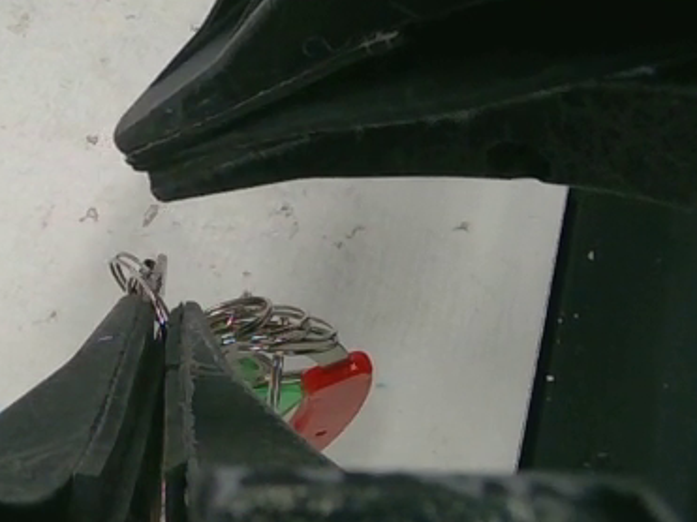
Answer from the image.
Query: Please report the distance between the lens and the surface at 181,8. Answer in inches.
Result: Close to 14.6 in.
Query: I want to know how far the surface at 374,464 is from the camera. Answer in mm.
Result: About 290 mm.
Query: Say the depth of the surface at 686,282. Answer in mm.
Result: That's 348 mm.
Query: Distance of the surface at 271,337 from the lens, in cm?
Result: I'd say 18.4 cm.
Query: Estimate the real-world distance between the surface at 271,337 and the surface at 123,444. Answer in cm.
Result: Close to 9.7 cm.
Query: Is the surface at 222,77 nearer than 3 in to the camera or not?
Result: no
